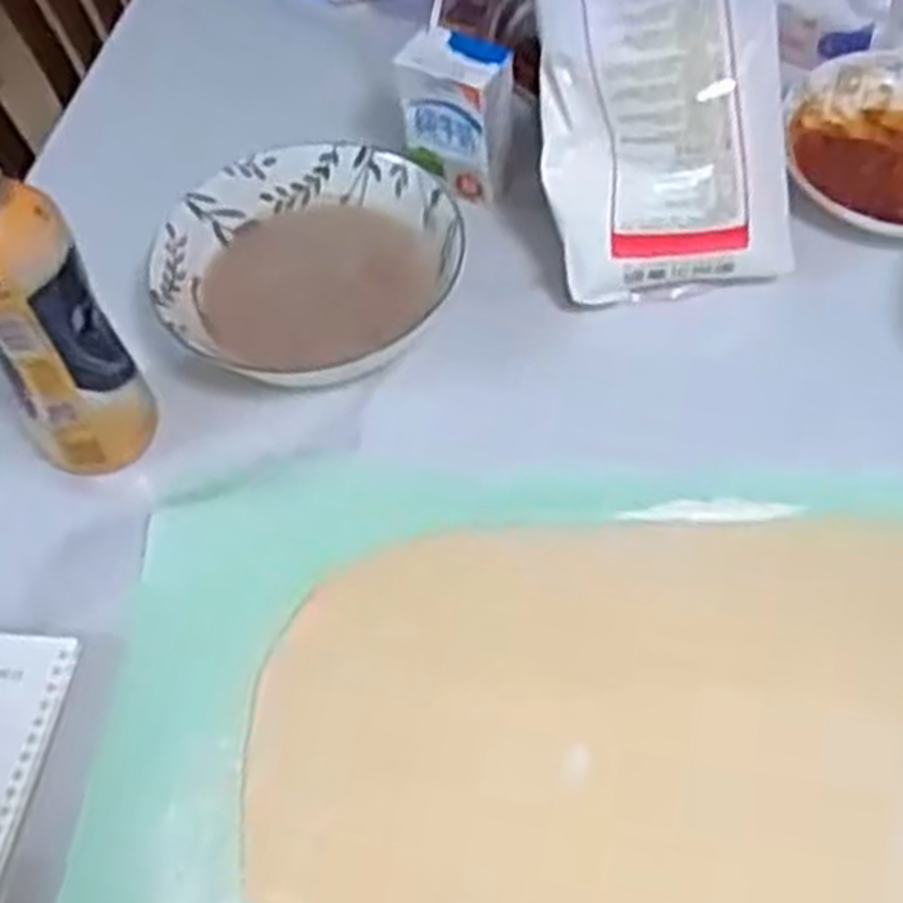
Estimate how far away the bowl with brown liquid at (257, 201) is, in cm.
72.5
